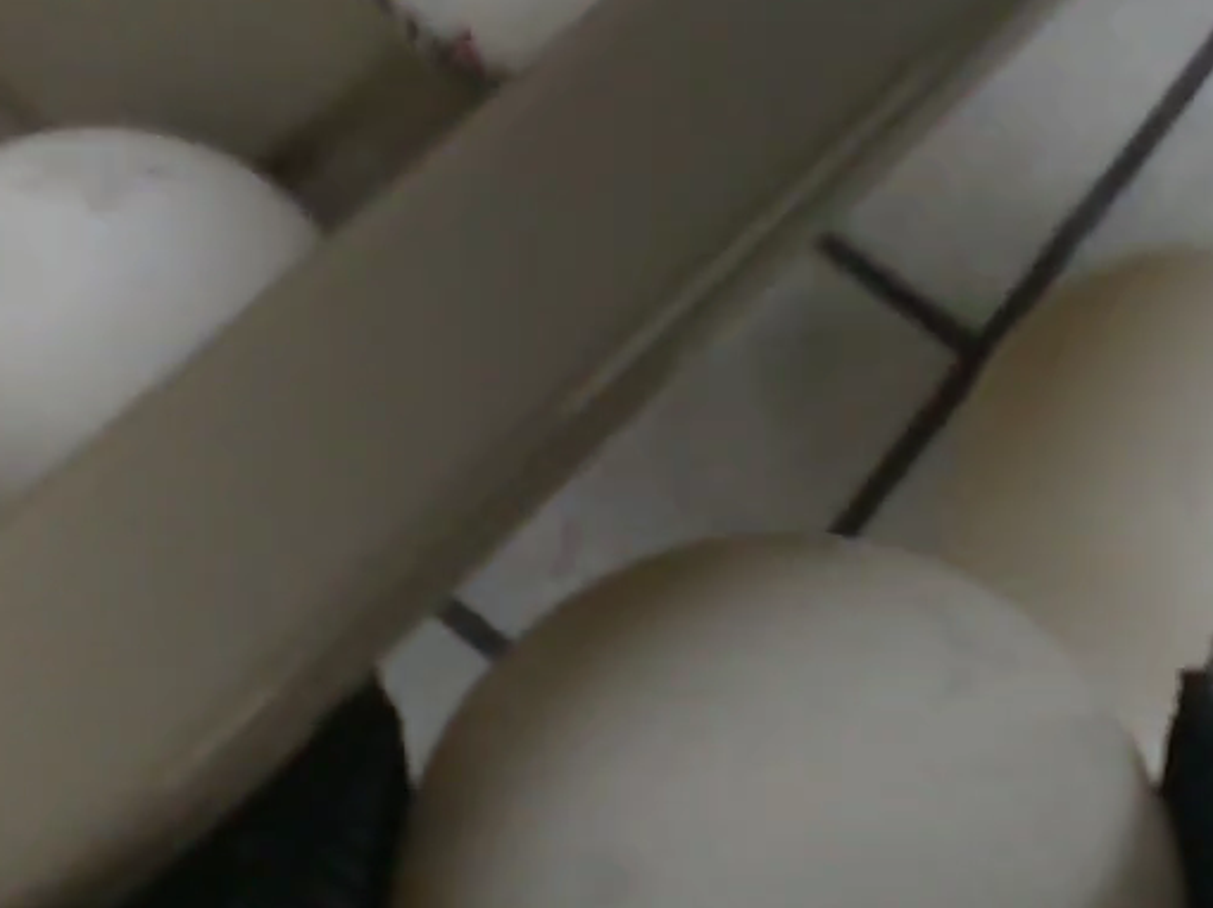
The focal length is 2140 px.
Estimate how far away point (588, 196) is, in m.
0.087
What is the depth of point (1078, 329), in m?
0.182
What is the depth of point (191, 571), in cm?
8.2
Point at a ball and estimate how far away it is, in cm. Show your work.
Position in the image: (786, 902)
Edge pixels: (410, 830), (1168, 830)
Span in pixels = 1168 − 410 = 758 px
Actual span ≈ 3.6 cm
Distance = focal length × actual span ÷ span in pixels = 2140 × 3.6 ÷ 758 = 10.2 cm
